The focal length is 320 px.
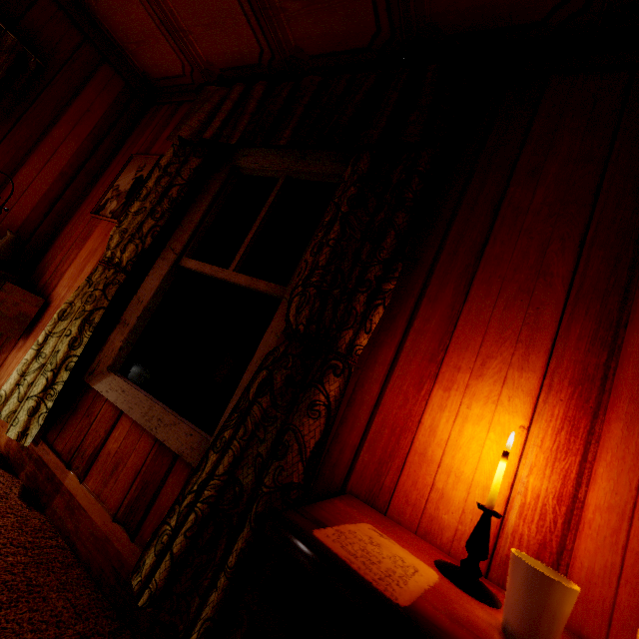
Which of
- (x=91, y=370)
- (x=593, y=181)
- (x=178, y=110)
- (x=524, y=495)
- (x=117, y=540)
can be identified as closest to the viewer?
(x=524, y=495)

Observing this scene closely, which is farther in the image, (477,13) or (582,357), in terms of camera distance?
(477,13)

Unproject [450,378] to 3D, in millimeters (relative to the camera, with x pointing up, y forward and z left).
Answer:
(-207, 1113, -457)

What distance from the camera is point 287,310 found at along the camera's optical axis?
1.32 meters

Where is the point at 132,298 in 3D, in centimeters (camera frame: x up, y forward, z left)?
(13, 196, 115)

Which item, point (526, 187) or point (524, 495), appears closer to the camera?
point (524, 495)

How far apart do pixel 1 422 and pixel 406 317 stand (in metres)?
2.49

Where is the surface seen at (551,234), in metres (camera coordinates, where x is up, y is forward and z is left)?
(0.31, 1.17, -0.85)

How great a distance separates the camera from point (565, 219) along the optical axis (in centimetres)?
118

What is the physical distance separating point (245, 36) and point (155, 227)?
54.6 inches

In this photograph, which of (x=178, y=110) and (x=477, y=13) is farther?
(x=178, y=110)

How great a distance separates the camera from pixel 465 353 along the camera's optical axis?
44.3 inches

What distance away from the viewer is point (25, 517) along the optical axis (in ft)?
4.86

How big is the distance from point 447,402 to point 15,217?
3308mm

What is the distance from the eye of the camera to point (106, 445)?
1.58m

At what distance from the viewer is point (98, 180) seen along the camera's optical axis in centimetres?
277

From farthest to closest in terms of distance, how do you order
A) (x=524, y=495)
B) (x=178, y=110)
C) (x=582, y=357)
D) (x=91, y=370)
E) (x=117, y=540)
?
(x=178, y=110)
(x=91, y=370)
(x=117, y=540)
(x=582, y=357)
(x=524, y=495)

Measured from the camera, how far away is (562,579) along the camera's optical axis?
2.07 feet

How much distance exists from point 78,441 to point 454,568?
1.82m

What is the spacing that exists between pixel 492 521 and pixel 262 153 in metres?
2.10

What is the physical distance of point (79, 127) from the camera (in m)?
2.65

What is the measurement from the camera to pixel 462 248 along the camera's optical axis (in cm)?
128

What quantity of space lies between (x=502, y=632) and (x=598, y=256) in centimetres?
112
